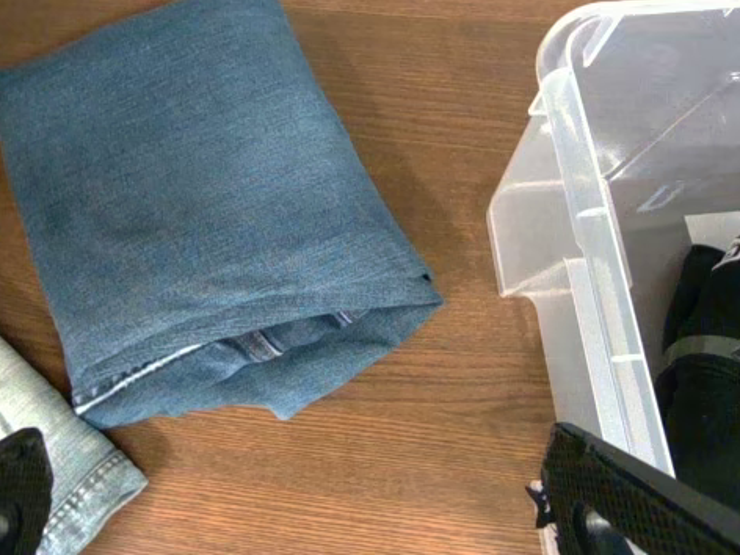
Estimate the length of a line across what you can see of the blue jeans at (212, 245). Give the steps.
Real size ~ 25.4 cm
Edges: (121, 22), (284, 418)
Apparent size = sqrt((284 - 121)**2 + (418 - 22)**2) = 428 px
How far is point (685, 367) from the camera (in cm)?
26.0
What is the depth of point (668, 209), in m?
0.31
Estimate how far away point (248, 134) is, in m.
0.29
